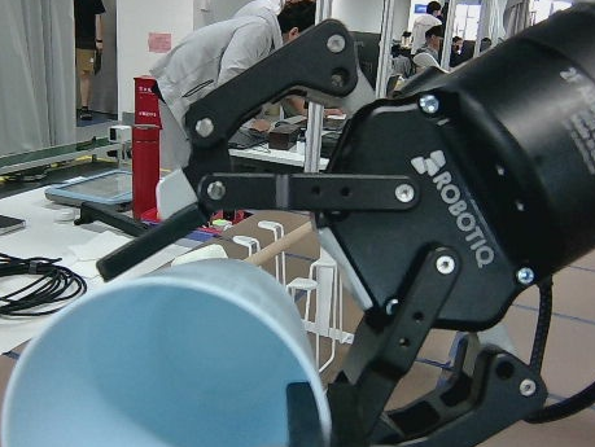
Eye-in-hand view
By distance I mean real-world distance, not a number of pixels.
The Euclidean distance from pixel (243,375) to pixel (358,425) measures 3 inches.
The Euclidean distance from pixel (367,415) to pixel (536,64) measures 5 inches.
The Euclidean distance from pixel (240,377) to pixel (499,97) measures 5 inches.
The image puts pixel (367,415) at a depth of 7 inches.
The estimated depth of pixel (243,375) from the camera is 8 inches.
Of pixel (499,97) and pixel (240,377), the lower depth value goes to pixel (499,97).
In camera coordinates, pixel (536,64) has a depth of 7 inches.
Of pixel (86,364) and pixel (358,425), the camera is closer to pixel (358,425).
